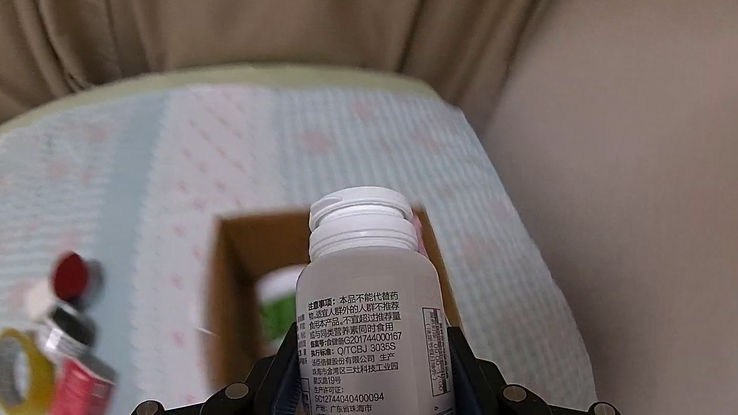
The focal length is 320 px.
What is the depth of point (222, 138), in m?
0.40
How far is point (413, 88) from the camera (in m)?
0.60
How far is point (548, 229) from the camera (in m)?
0.56
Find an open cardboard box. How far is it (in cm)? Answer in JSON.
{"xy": [223, 298], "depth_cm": 21.5}
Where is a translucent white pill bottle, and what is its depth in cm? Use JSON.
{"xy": [371, 349], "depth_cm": 8.0}
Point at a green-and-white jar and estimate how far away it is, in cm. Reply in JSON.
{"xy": [275, 306], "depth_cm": 24.2}
